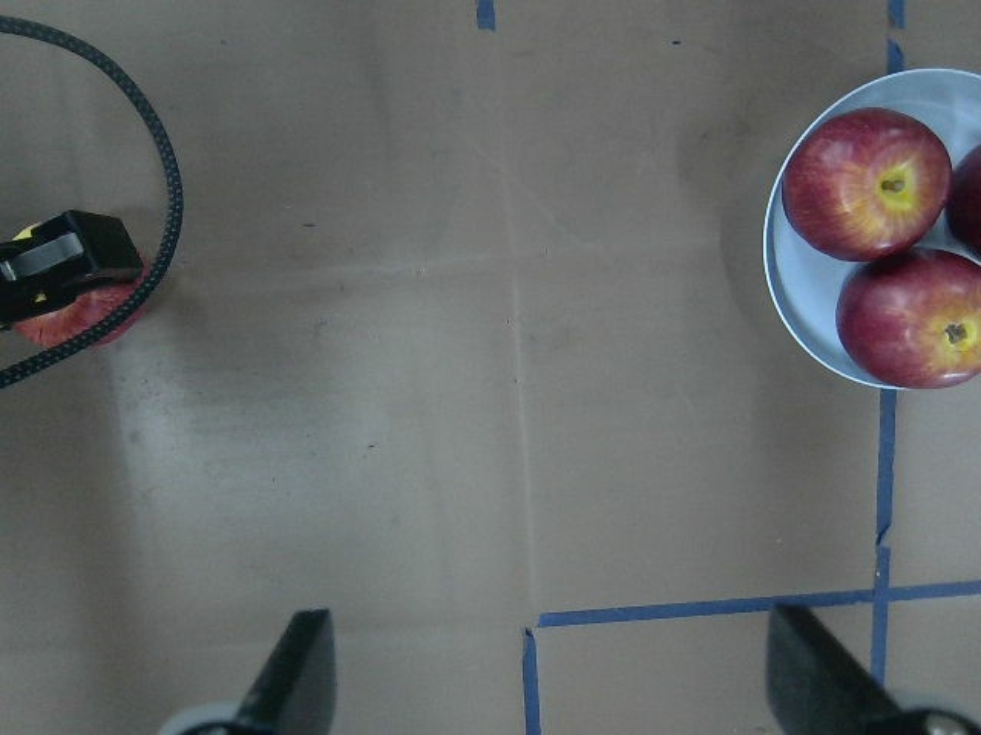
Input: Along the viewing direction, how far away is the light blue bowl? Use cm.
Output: 42.2 centimeters
